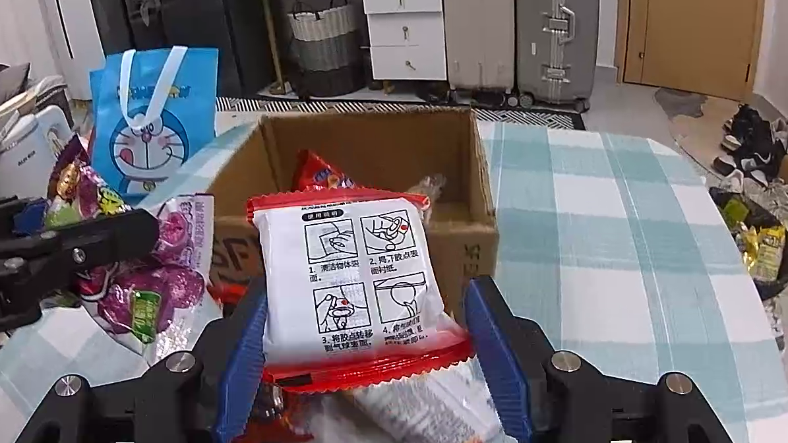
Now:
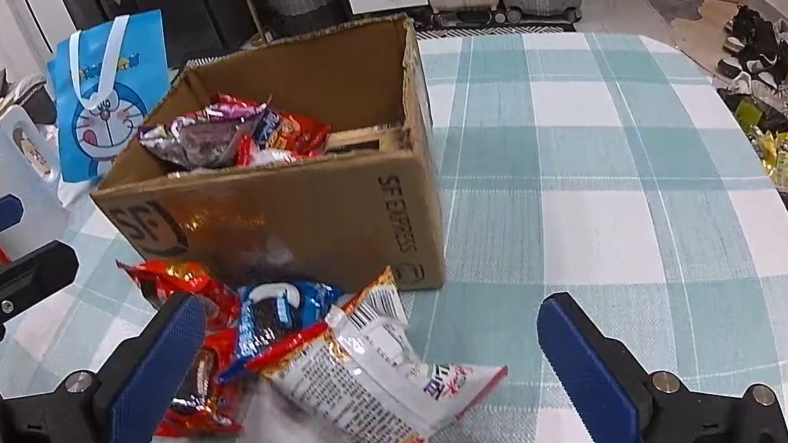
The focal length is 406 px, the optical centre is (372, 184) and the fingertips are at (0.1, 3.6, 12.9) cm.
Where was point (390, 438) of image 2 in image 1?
[457, 439]
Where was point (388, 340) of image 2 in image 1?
[462, 363]
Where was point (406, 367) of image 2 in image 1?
[476, 385]
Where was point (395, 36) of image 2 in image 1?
[464, 127]
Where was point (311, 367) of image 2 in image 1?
[395, 383]
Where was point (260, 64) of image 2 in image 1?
[338, 128]
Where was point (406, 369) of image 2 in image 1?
[475, 386]
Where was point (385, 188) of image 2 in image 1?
[467, 254]
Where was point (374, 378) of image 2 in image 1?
[450, 392]
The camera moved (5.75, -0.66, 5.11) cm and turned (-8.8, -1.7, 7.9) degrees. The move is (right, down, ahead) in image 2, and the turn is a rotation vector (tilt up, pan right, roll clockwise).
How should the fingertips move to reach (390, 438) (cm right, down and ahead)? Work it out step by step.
Match in image 1: (457, 439)
Lens distortion: too large to triangulate
Estimated depth ~ 14.0 cm
Right of the camera ~ 0.7 cm
Down from the camera ~ 10.2 cm
Offset = (right, down, depth) - fingertips = (0.7, 10.2, 14.0) - (0.1, 3.6, 12.9) = (0.6, 6.6, 1.1) cm
Is that point where the fingertips would close? no
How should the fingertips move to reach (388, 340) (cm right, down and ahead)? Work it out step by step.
Match in image 1: (462, 363)
Lens distortion: too large to triangulate
Estimated depth ~ 15.8 cm
Right of the camera ~ 0.7 cm
Down from the camera ~ 6.4 cm
Offset = (right, down, depth) - fingertips = (0.7, 6.4, 15.8) - (0.1, 3.6, 12.9) = (0.6, 2.8, 2.9) cm
Is that point where the fingertips would close? no
